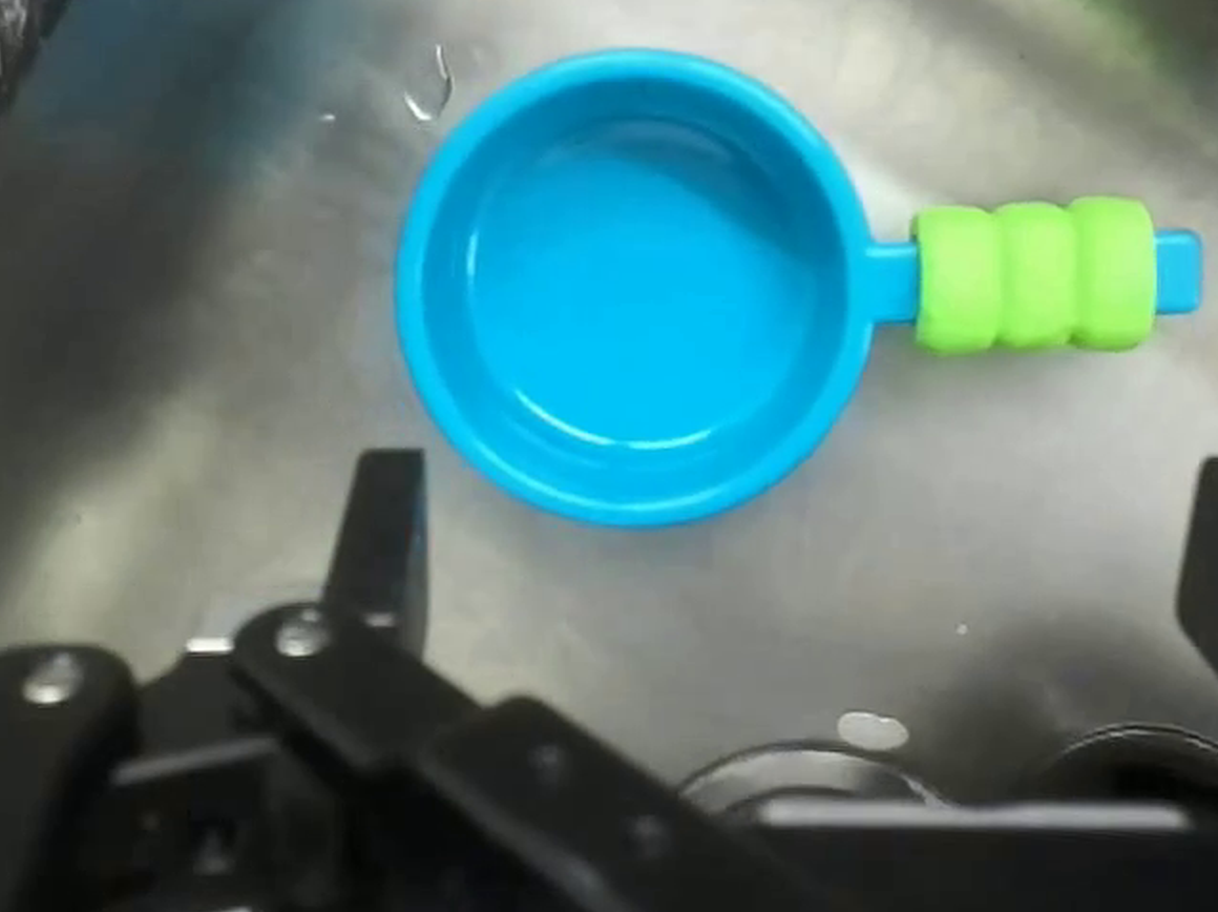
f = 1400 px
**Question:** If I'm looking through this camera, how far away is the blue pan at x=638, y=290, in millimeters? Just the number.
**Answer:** 378

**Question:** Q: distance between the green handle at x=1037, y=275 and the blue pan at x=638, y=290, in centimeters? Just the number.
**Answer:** 10.5

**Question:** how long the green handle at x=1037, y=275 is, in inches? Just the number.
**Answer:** 2.1

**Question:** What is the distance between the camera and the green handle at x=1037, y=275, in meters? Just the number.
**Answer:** 0.320

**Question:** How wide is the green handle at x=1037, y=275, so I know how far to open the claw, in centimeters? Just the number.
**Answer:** 3.4

